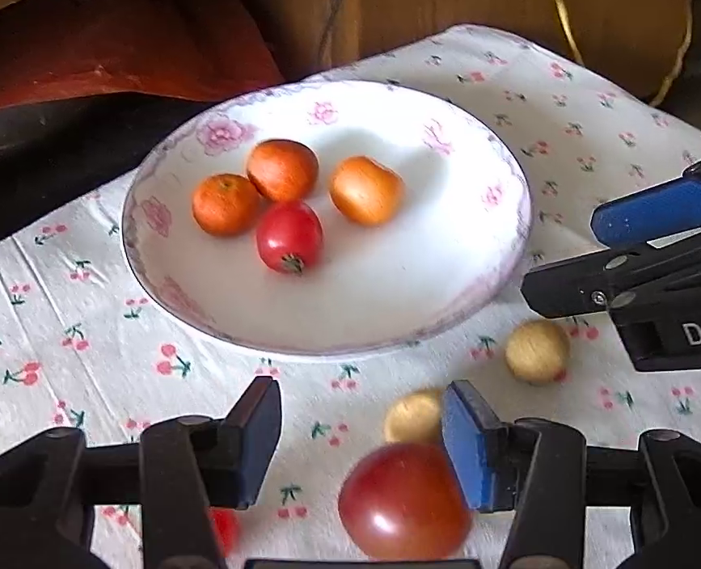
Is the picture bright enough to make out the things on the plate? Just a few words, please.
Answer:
Yes, bright enough
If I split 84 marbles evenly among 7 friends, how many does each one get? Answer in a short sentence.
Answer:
Each friend gets 12 marbles.
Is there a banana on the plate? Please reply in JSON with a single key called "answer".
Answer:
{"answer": "no"}
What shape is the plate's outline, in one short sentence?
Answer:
The plate has a rounded outline that looks oval from this angle.
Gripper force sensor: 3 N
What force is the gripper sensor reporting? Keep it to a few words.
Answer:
3 N
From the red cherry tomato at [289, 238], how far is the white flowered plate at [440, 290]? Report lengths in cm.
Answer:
6.7
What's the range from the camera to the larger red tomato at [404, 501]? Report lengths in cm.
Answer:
16.3
